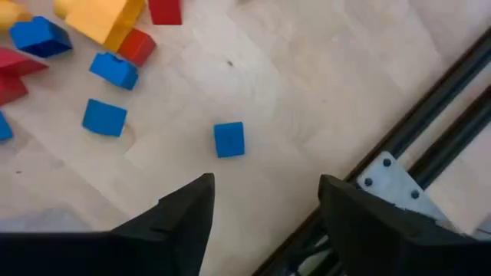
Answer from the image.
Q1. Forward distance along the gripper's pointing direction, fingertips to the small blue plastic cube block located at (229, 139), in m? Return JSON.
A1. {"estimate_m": 0.166}

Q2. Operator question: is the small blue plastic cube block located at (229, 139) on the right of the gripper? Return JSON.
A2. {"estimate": false}

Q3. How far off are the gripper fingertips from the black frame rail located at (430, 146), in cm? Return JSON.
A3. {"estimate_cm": 30.1}

